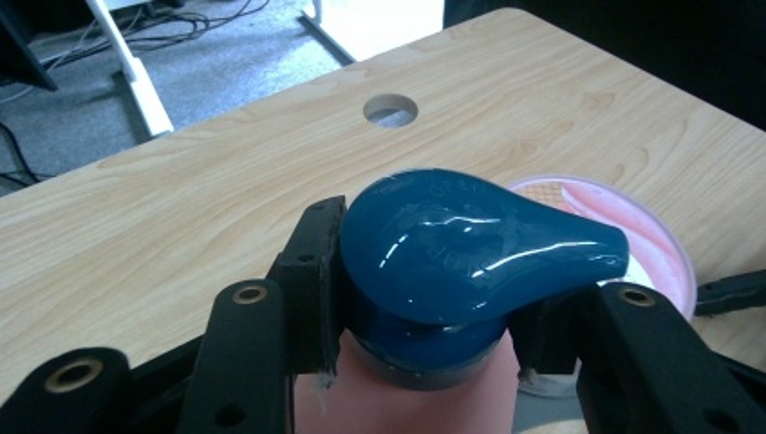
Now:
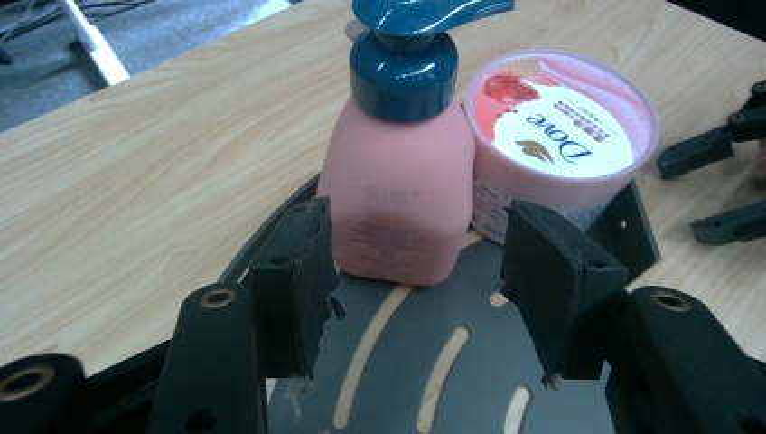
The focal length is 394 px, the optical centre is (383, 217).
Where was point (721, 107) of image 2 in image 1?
[763, 231]
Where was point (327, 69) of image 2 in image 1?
[340, 151]
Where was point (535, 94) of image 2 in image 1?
hidden
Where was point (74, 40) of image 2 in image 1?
[118, 70]
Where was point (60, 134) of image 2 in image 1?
[62, 202]
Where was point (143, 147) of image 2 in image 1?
[141, 224]
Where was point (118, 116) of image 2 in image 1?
[122, 187]
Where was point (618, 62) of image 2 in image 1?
[649, 167]
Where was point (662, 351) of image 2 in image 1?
on the gripper
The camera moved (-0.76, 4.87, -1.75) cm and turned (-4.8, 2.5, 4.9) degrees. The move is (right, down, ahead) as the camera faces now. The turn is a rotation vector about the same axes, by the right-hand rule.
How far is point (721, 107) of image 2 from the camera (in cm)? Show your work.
Same point in image 1: (763, 231)
Lens distortion: small
Without the rotation = (763, 231) rotated by (4.8, -2.5, -4.9) degrees = (731, 167)
Disparity in y = 167 - 107 = 60 px
Pixels from centre = 167 - 217 = -50 px
Depth = (focal length · move down - pixels from centre · move ahead) / disparity = (394 · 4.87 - (-50) · (-1.75)) / 60 = (1918.78 - 87.5) / 60 = 1831.28 / 60 = 30.5 cm
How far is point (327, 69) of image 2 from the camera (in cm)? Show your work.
Same point in image 1: (340, 151)
Lens distortion: small
Without the rotation = (340, 151) rotated by (4.8, -2.5, -4.9) degrees = (315, 121)
Disparity in y = 121 - 69 = 52 px
Pixels from centre = 121 - 217 = -96 px
Depth = (focal length · move down - pixels from centre · move ahead) / disparity = (394 · 4.87 - (-96) · (-1.75)) / 52 = (1918.78 - 168) / 52 = 1750.78 / 52 = 33.7 cm
